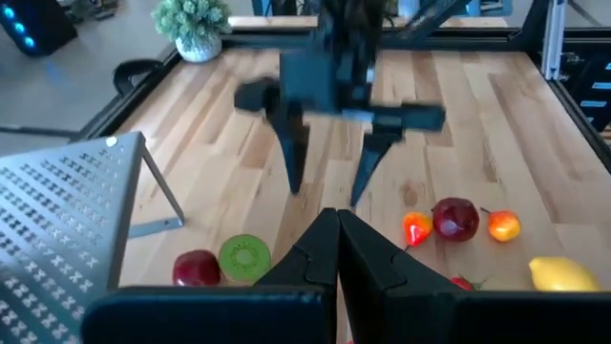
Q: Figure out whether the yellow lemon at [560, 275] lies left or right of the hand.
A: right
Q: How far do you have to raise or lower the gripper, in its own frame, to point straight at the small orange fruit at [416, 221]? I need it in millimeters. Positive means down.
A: 106
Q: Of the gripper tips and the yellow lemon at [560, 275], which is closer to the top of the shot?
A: the gripper tips
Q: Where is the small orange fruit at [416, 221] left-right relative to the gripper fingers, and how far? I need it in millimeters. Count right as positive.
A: 107
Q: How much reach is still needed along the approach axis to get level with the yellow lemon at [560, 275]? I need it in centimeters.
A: 12.8
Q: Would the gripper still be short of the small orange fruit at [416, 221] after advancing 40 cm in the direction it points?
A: no
